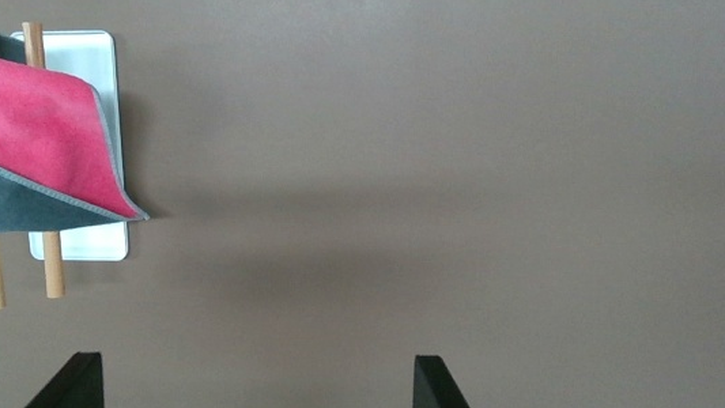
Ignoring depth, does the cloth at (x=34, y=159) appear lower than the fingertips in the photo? No.
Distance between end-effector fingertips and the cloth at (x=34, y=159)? 13.7 inches.
